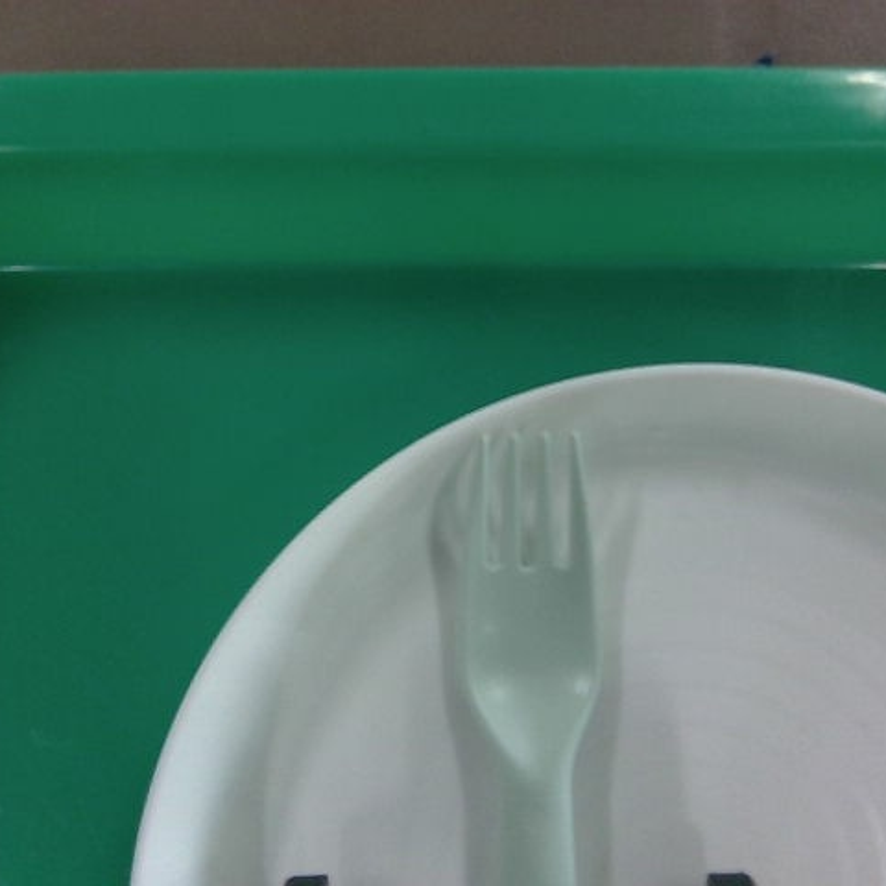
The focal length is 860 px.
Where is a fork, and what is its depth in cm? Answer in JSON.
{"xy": [526, 663], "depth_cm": 15.0}
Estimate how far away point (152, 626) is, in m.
0.16
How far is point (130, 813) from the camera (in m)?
0.16
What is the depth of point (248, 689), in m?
0.15
